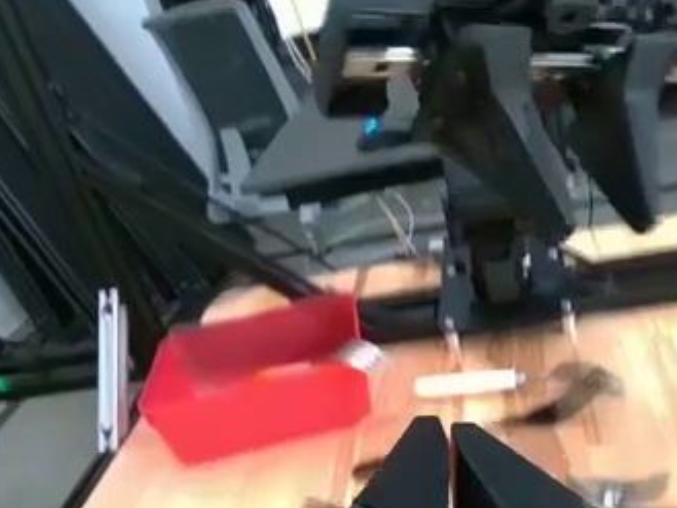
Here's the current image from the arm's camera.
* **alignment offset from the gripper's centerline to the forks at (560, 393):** 0.12 m right, 0.18 m down
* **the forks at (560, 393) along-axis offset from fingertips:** 0.38 m
